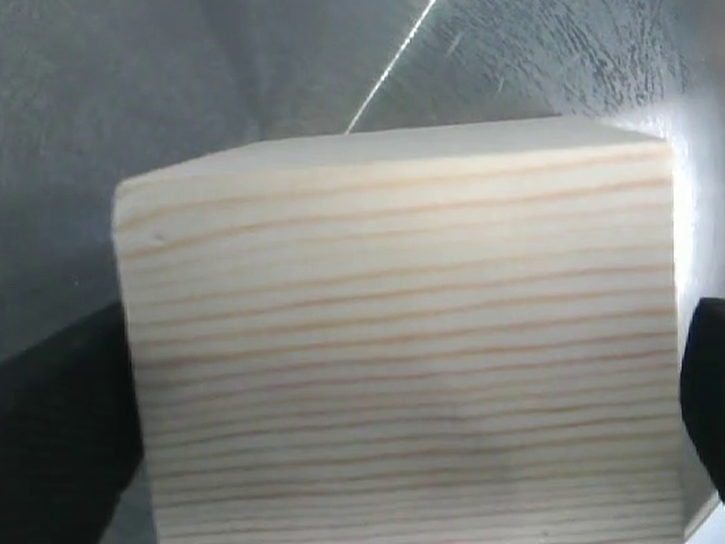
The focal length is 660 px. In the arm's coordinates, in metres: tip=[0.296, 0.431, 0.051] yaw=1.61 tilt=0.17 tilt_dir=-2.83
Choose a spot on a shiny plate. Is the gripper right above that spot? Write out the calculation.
Shiny plate: at (190, 30)
Spot straight below the gripper: (425, 379)
Gap right in the image ≈ -0.062 m
Gap up in the image ≈ 0.062 m
Image right, in the arm's axes = (cos(yaw), sin(yaw)) = (cos(1.61), sin(1.61)) = (-0.039, 0.999)
Image up, in the arm's axes = (-sin(yaw), cos(yaw)) = (-0.999, -0.039)
Move = gap right * image right + gap up * image up = -0.062 * (-0.039, 0.999) + 0.062 * (-0.999, -0.039) = (-0.060, -0.064) m
Goal = tip + move = (0.296, 0.431) + (-0.060, -0.064) = (0.236, 0.367) m
Distance to move = sqrt((-0.060)^2 + (-0.064)^2) = 0.088 m
Lined up (within 0.02 m)? 0.088 >= 0.02, so no
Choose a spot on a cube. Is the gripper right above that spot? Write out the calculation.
Cube: at (406, 356)
Spot straight below the gripper: (425, 379)
Gap right in the image ≈ -0.003 m
Gap up in the image ≈ 0.018 m
Image right, in the arm's axes = (cos(yaw), sin(yaw)) = (cos(1.61), sin(1.61)) = (-0.039, 0.999)
Image up, in the arm's axes = (-sin(yaw), cos(yaw)) = (-0.999, -0.039)
Move = gap right * image right + gap up * image up = -0.003 * (-0.039, 0.999) + 0.018 * (-0.999, -0.039) = (-0.018, -0.004) m
Goal = tip + move = (0.296, 0.431) + (-0.018, -0.004) = (0.278, 0.427) m
Distance to move = sqrt((-0.018)^2 + (-0.004)^2) = 0.018 m
Lined up (within 0.02 m)? 0.018 < 0.02, so yes
